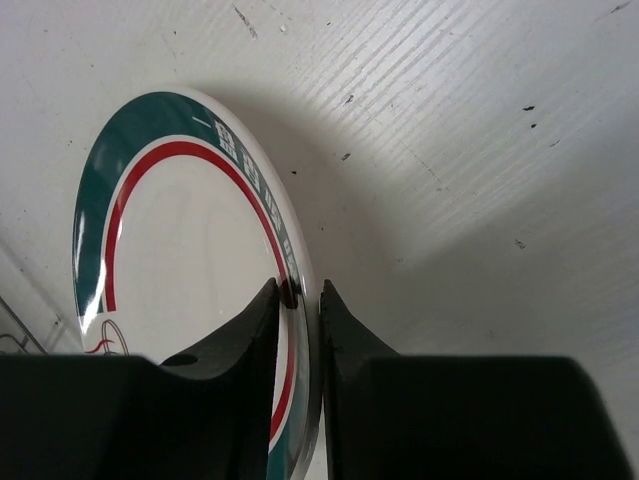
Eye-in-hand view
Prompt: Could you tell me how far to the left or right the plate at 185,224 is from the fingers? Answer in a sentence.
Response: With respect to the gripper tips, the lateral displacement of the plate at 185,224 is 6.2 cm left.

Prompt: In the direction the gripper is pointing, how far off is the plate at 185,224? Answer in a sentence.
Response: Only counting the approach direction, the plate at 185,224 is forward of the fingertip plane by 5.0 cm.

